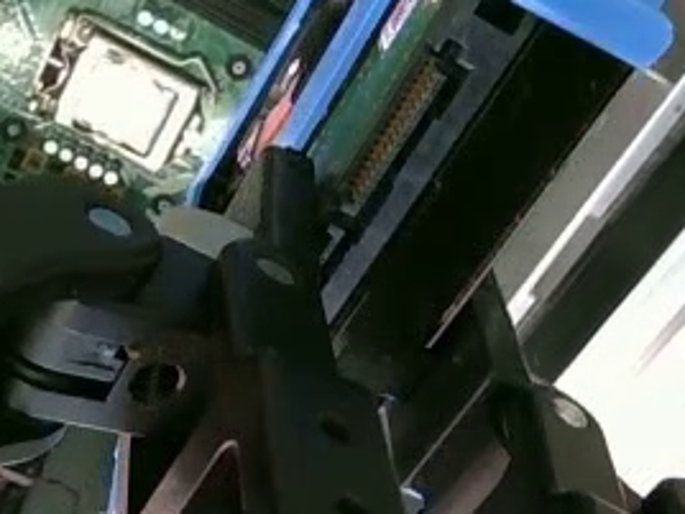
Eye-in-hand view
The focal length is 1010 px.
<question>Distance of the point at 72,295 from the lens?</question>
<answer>about 0.101 meters</answer>
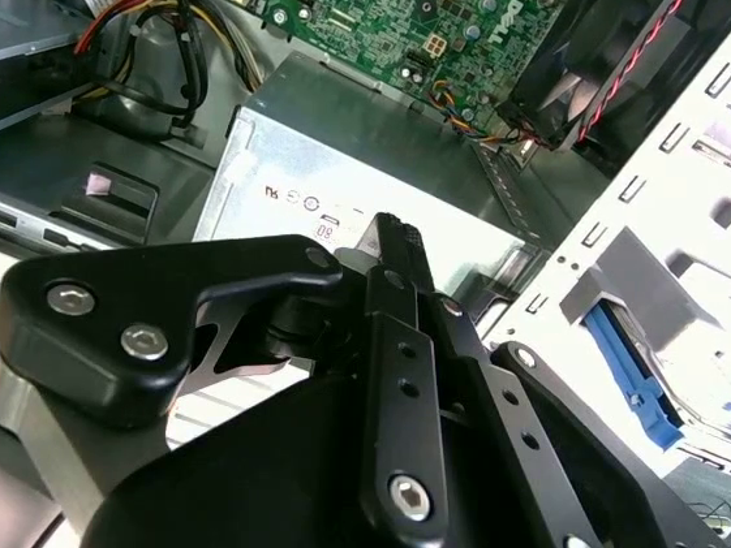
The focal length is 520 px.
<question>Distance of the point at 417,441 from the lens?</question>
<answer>about 0.073 meters</answer>
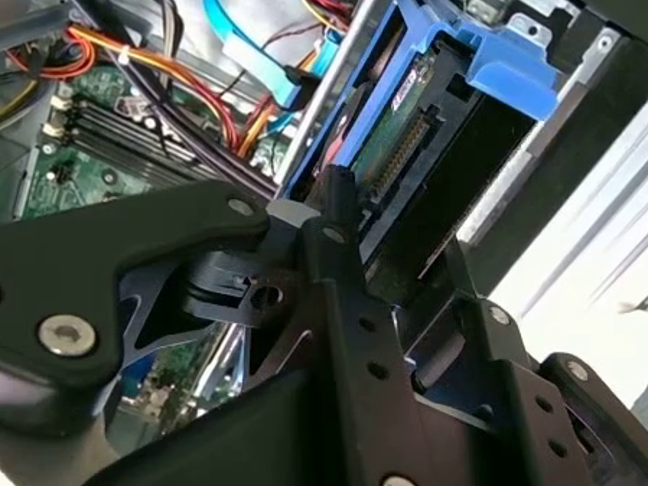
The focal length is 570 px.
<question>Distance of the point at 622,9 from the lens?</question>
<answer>about 0.188 meters</answer>
